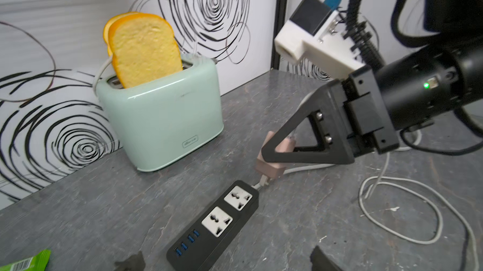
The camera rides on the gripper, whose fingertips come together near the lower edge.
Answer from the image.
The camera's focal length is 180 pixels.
Question: Left or right of the claw is the black power strip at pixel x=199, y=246?
Answer: left

Question: If the gripper moves 4.6 centimetres in the direction it points, is it still short of the black power strip, or not? Reply YES or NO.
Answer: YES

